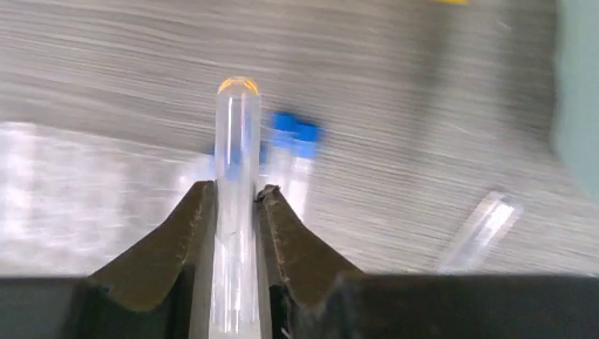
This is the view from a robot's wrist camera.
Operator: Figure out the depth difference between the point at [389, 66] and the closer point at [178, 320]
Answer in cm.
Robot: 19 cm.
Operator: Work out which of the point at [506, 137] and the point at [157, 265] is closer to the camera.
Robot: The point at [157, 265].
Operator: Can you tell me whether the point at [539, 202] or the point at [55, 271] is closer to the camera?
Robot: The point at [539, 202].
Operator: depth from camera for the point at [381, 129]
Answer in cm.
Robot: 27 cm.
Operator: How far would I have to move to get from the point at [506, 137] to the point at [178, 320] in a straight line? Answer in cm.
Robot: 23 cm.
